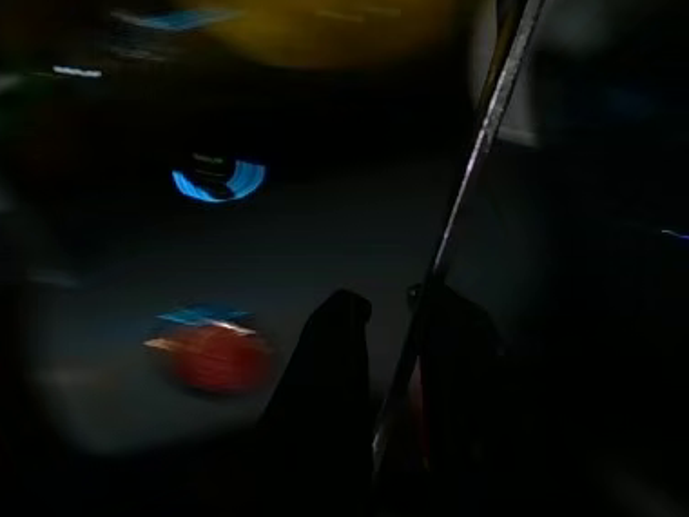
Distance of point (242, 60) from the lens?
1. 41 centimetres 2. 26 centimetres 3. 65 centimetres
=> 1. 41 centimetres
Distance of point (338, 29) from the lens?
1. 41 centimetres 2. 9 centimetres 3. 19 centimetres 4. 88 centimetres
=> 1. 41 centimetres
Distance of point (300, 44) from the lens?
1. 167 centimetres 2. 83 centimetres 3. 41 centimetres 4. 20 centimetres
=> 3. 41 centimetres
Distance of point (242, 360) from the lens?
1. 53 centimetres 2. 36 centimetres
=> 2. 36 centimetres
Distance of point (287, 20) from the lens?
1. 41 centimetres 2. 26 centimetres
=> 1. 41 centimetres
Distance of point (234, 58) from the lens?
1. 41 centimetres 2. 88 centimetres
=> 1. 41 centimetres
